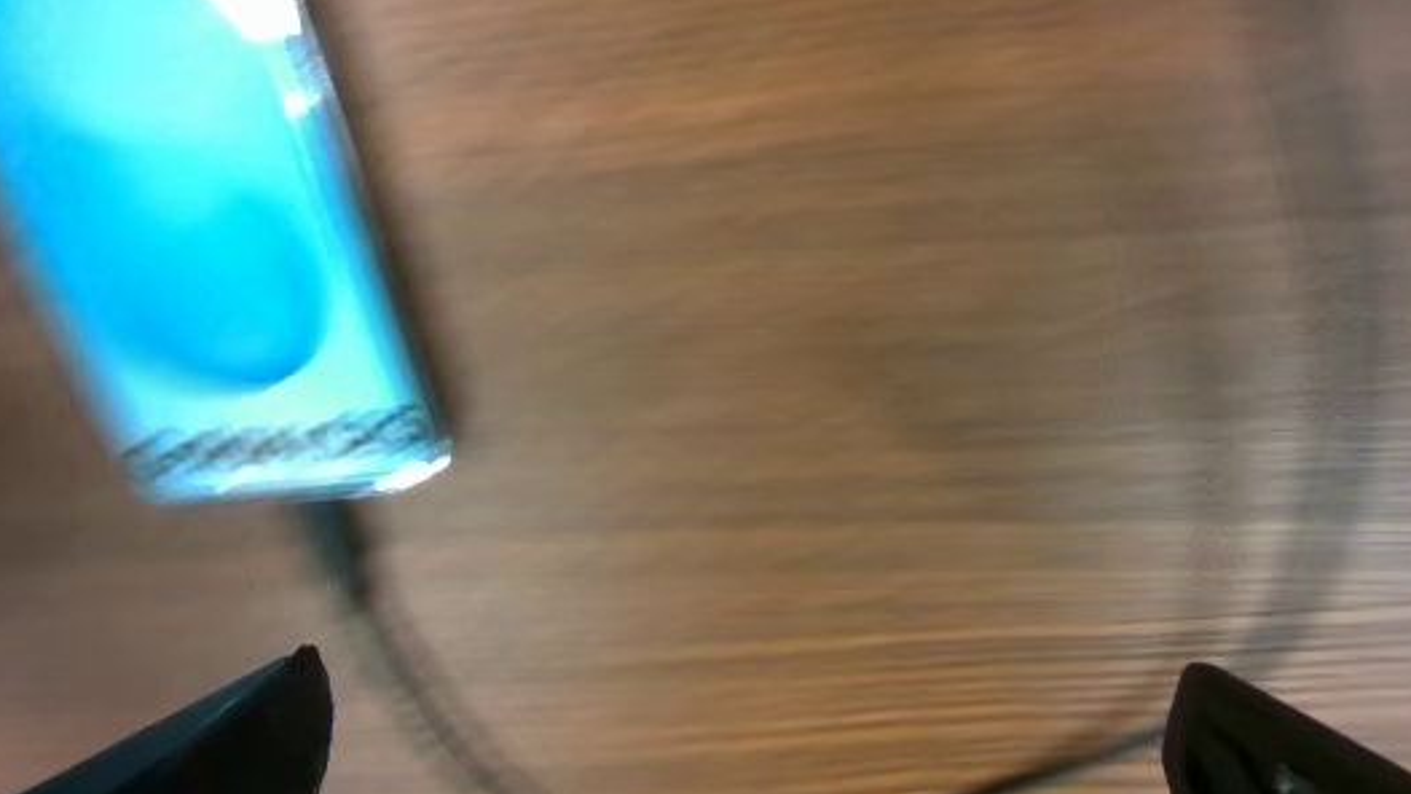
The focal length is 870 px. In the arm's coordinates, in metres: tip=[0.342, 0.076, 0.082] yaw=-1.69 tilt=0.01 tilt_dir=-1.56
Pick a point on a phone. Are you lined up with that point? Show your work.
Phone: pixel (116, 54)
Spot straight below the gripper: (746, 370)
Error right in the picture ≈ -0.110 m
Error up in the picture ≈ 0.060 m
Picture right, in the arm's axes = (cos(yaw), sin(yaw)) = (cos(-1.69), sin(-1.69)) = (-0.119, -0.993)
Picture up, in the arm's axes = (-sin(yaw), cos(yaw)) = (0.993, -0.119)
Move = error right × picture right + error up × picture up = -0.110 × (-0.119, -0.993) + 0.060 × (0.993, -0.119) = (0.073, 0.102) m
Target = tip + move = (0.342, 0.076) + (0.073, 0.102) = (0.415, 0.178) m
Distance to move = √(0.073² + 0.102²) = 0.125 m
Lined up (within 0.02 m)? 0.125 ≥ 0.02, so no
